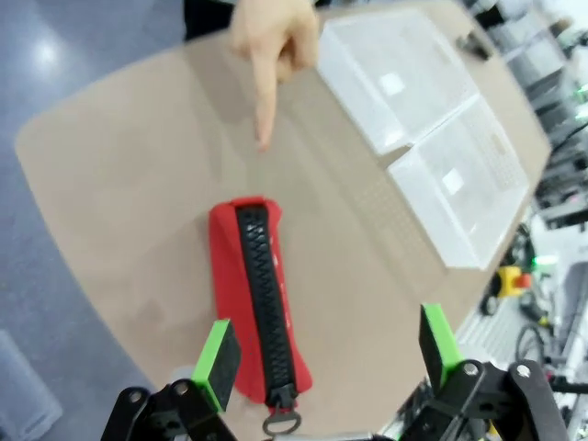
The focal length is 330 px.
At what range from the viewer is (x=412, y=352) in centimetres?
45.0

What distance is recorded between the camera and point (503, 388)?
7.9 cm

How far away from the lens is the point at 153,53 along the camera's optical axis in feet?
4.314

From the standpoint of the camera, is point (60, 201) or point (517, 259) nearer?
point (60, 201)

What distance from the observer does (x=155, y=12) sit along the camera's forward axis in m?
1.352

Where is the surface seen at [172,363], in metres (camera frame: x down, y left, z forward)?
(0.147, 0.131, 0.320)

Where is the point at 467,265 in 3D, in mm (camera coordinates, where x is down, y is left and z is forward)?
(60, -264, 461)

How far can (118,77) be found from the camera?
35.1cm

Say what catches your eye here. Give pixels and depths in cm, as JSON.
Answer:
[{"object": "pouch", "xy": [230, 276], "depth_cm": 31.3}]

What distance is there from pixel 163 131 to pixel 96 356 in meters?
1.038

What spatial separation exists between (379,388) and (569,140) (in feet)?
8.498

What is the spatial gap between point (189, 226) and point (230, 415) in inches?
8.71

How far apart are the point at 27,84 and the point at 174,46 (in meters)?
0.730

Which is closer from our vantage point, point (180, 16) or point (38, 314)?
point (38, 314)

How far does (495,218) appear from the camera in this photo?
0.543 m

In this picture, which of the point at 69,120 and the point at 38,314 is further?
the point at 38,314

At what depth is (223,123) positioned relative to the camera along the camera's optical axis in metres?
0.398

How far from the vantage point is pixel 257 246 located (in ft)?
0.925
